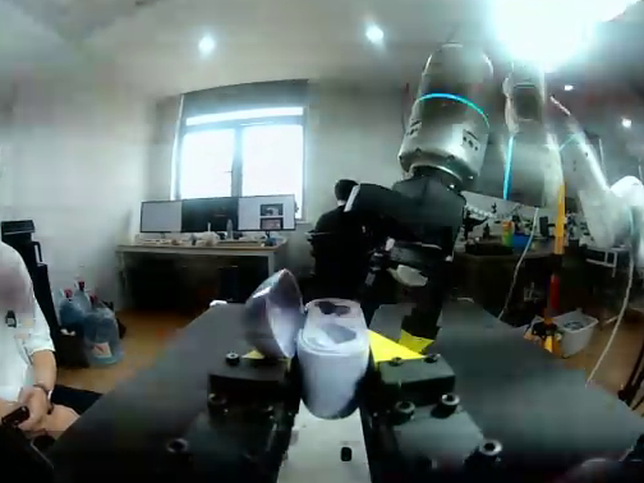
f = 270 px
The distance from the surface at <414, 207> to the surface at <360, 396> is 7.2 in.
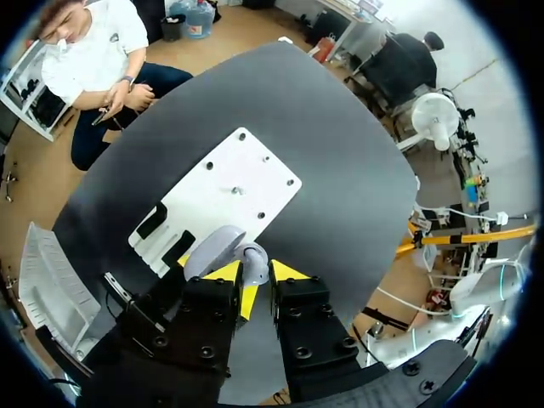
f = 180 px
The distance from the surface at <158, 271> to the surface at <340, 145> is 17.8 in.
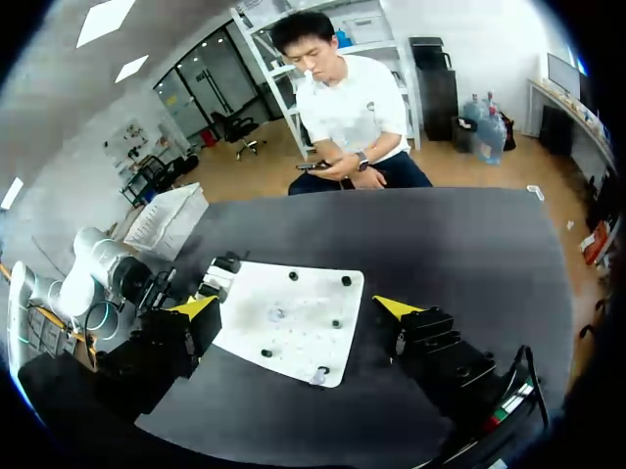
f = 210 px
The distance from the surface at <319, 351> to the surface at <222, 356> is 6.1 in.
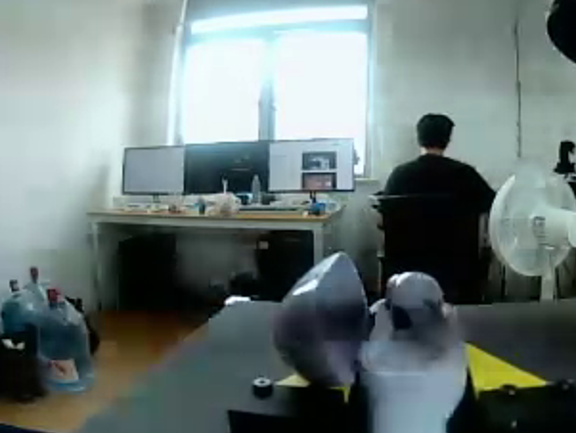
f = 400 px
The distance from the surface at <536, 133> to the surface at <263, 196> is 77.3 in.
